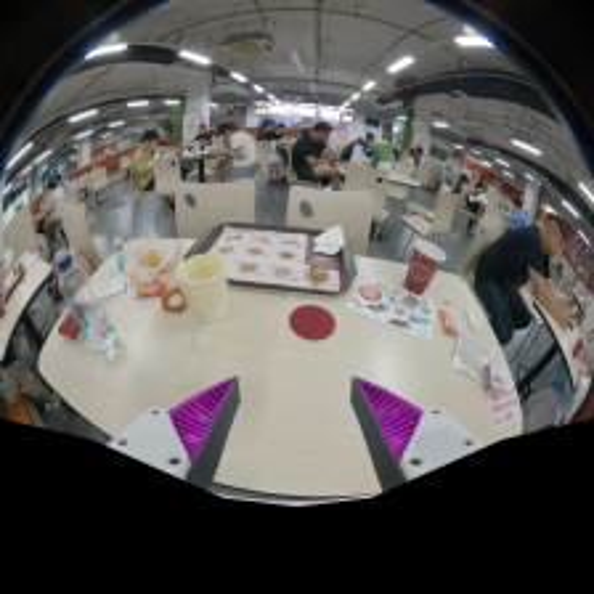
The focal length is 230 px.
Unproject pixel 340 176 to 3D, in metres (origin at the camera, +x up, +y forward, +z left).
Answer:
(1.388, 2.411, -0.491)

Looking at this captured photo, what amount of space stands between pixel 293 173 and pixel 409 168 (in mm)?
2403

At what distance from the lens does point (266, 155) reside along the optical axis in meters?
2.592

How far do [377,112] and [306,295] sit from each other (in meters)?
7.215

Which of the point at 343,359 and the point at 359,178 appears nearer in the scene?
the point at 343,359

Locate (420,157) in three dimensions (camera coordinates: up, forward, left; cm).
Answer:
(293.3, 374.5, -259.0)

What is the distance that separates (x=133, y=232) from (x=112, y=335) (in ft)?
9.306

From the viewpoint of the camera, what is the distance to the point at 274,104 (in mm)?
4683

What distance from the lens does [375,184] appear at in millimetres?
1583

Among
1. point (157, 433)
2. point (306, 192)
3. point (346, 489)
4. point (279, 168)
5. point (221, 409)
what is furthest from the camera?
point (279, 168)

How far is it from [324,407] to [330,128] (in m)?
2.733

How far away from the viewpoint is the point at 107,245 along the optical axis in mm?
2114

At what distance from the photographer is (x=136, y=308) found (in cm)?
42.4

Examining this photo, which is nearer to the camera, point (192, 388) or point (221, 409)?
point (221, 409)

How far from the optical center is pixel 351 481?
23.2 centimetres

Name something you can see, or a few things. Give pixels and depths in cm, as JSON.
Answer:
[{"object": "red coaster", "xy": [314, 322], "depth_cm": 45.5}, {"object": "tray", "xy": [274, 255], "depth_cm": 60.1}, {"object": "red cup", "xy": [422, 269], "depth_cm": 50.0}, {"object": "cream pitcher", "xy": [197, 285], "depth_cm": 35.5}, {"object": "pale round table", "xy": [266, 399], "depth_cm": 32.5}]

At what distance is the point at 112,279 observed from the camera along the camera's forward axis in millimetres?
474

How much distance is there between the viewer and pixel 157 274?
49.3 cm
